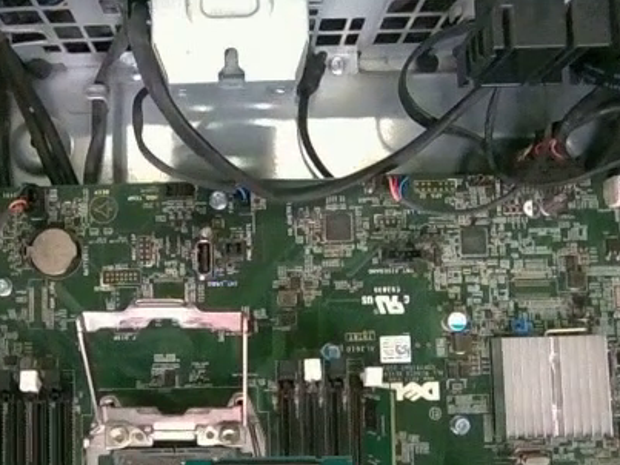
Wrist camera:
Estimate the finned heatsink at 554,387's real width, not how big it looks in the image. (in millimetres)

47mm.

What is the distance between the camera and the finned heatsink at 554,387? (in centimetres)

24.8cm.

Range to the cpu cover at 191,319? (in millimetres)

258mm.

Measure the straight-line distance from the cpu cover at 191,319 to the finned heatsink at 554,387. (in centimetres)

15.2cm.

